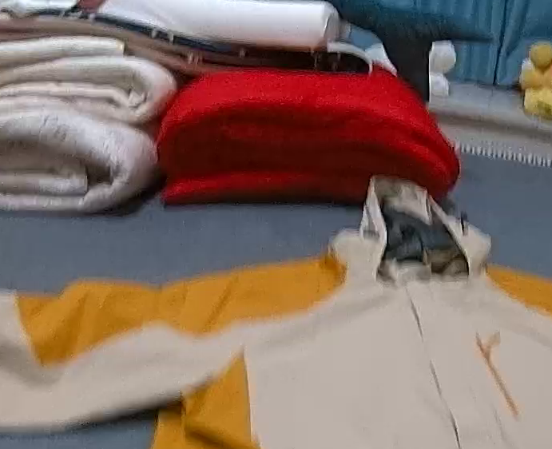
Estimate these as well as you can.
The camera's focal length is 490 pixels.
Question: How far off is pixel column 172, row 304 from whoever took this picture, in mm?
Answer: About 621 mm from the camera.

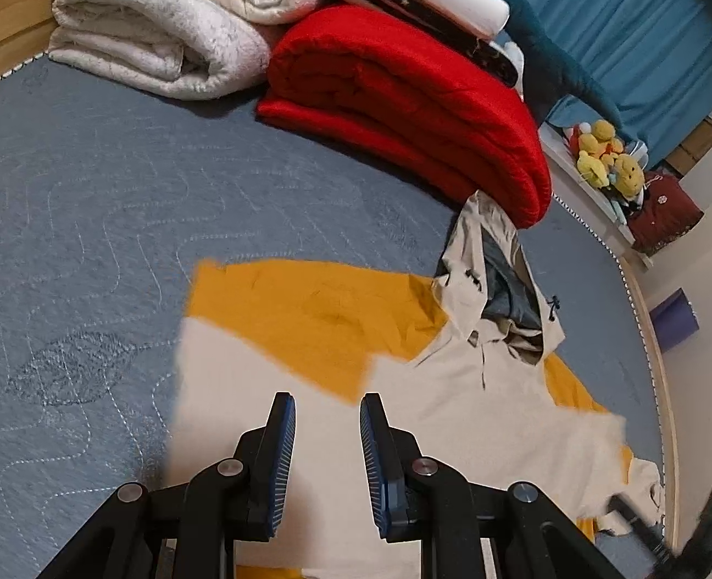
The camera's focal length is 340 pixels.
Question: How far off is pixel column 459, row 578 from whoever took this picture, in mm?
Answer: About 40 mm from the camera.

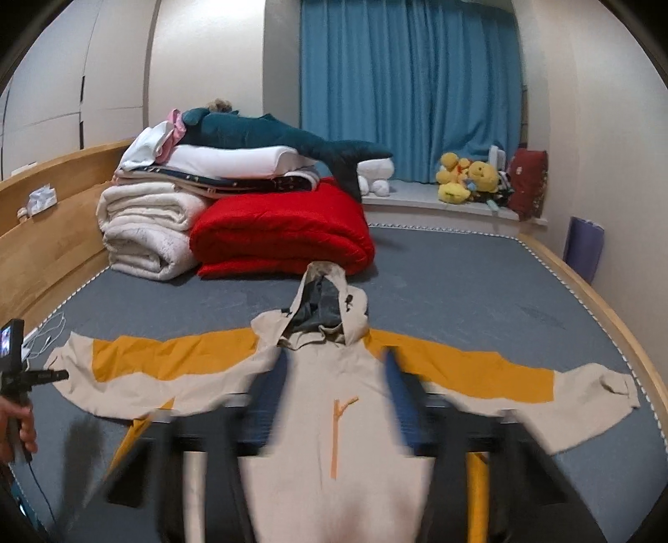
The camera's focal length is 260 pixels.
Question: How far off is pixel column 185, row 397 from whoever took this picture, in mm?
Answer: About 371 mm from the camera.

